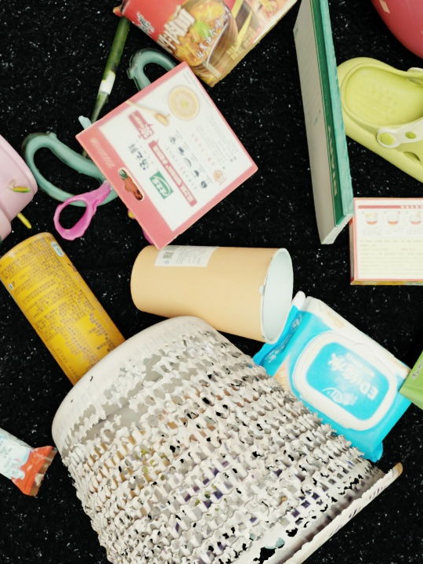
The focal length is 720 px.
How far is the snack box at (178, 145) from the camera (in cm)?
60.9
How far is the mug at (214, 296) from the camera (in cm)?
60.2
